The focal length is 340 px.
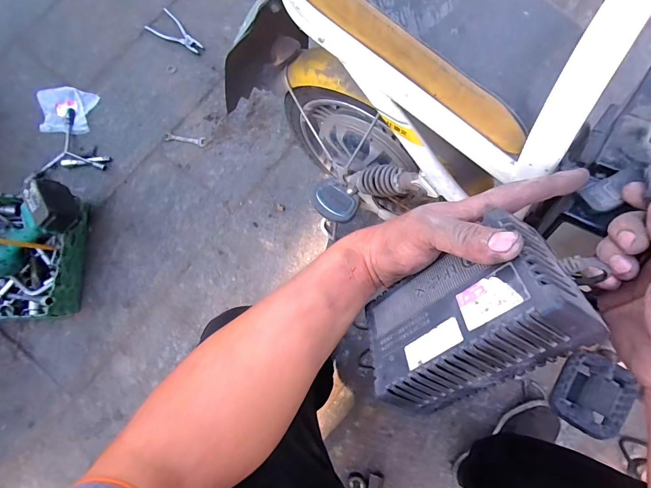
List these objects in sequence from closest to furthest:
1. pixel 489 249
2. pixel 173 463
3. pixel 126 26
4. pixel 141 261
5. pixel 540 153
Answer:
pixel 489 249
pixel 173 463
pixel 540 153
pixel 141 261
pixel 126 26

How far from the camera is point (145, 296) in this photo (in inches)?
35.25

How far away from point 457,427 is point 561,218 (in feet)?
2.21

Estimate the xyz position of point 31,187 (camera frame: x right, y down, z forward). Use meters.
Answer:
(-0.673, -0.129, 0.777)

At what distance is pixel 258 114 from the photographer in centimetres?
100.6

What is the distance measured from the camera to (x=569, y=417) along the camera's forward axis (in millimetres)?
410

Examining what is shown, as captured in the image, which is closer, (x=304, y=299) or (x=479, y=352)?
(x=479, y=352)

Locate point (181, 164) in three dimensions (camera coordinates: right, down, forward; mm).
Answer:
(-409, -225, 961)

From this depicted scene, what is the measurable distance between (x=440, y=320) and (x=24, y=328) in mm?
1076

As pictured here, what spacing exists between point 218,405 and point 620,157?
0.39 m

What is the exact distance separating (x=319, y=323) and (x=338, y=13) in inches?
11.31

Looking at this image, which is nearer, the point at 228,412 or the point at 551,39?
the point at 228,412

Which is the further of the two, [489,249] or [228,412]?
[228,412]

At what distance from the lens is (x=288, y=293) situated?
0.29 metres

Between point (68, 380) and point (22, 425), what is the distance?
0.490 feet

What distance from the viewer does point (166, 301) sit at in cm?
89.1

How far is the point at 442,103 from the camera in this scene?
0.33 meters

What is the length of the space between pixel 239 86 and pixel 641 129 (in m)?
0.57

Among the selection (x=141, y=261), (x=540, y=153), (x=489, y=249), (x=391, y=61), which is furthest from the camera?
(x=141, y=261)

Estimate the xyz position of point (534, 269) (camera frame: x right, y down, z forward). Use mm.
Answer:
(128, 16, 209)

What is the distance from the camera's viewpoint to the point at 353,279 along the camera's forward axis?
0.29 metres

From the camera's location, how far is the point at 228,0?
3.425 ft

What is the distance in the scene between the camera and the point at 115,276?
2.997 ft
